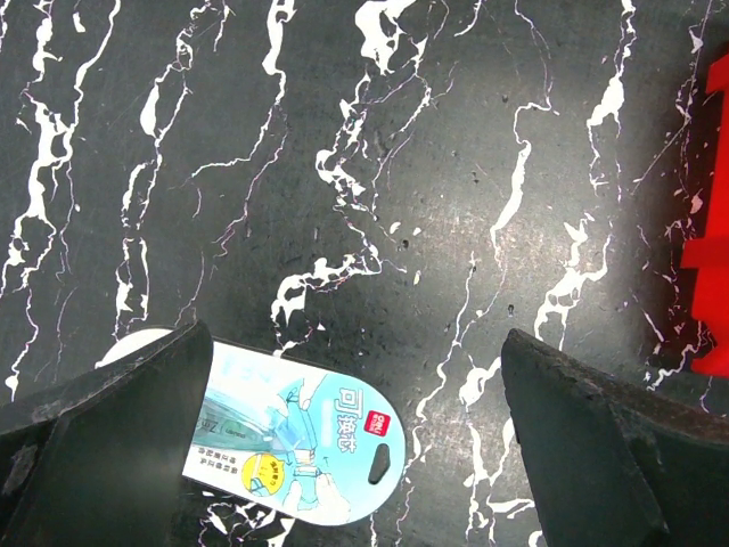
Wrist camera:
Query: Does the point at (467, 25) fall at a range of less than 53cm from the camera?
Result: Yes.
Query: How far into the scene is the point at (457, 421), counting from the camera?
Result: Roughly 25.5cm.
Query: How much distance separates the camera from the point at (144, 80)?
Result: Roughly 26.5cm.
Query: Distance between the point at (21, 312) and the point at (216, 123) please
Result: Roughly 15.0cm.
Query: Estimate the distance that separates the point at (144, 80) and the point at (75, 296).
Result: Roughly 12.3cm.
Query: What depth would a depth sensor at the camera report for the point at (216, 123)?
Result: Roughly 26.3cm.
